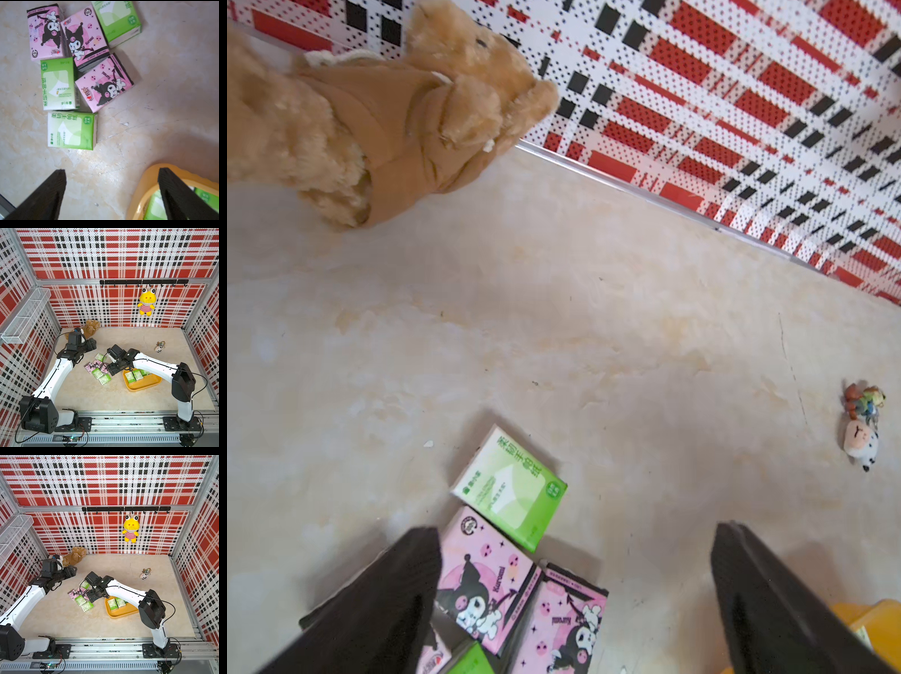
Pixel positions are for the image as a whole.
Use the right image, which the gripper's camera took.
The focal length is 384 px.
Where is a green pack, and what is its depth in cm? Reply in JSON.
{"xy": [511, 487], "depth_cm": 28.2}
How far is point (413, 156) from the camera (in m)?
0.28
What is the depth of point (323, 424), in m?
0.27
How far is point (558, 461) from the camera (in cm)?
33.2
